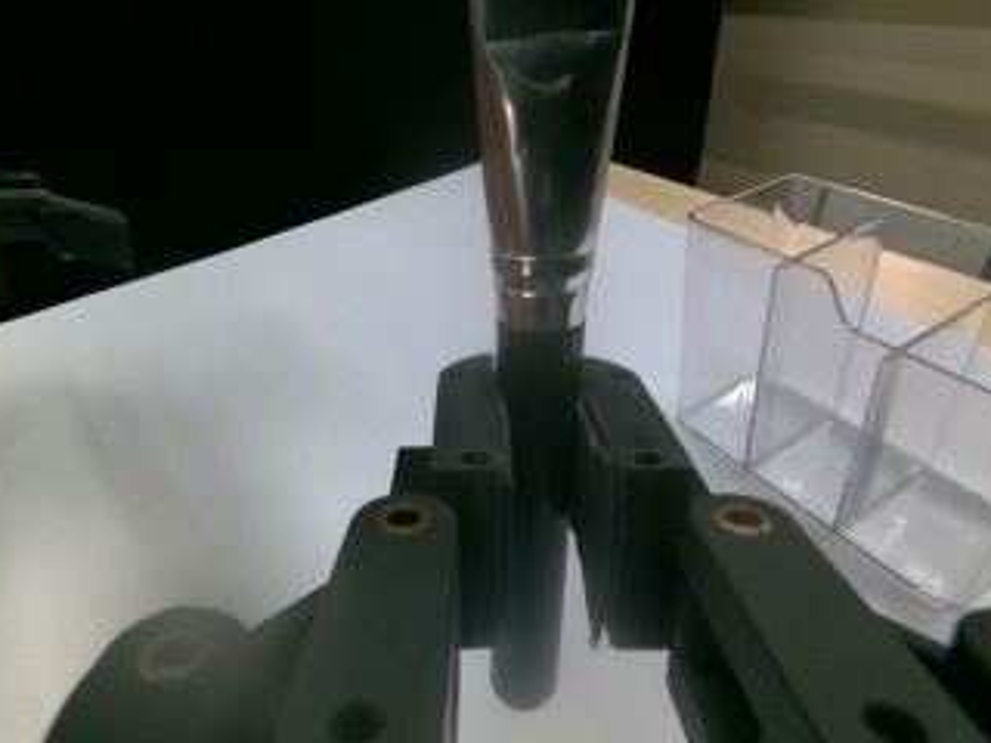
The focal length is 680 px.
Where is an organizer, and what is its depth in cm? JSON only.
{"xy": [905, 379], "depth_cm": 19.5}
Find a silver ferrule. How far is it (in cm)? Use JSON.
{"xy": [549, 44], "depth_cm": 6.5}
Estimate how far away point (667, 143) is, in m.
1.25
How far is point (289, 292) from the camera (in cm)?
45.7
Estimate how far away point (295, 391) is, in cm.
36.2
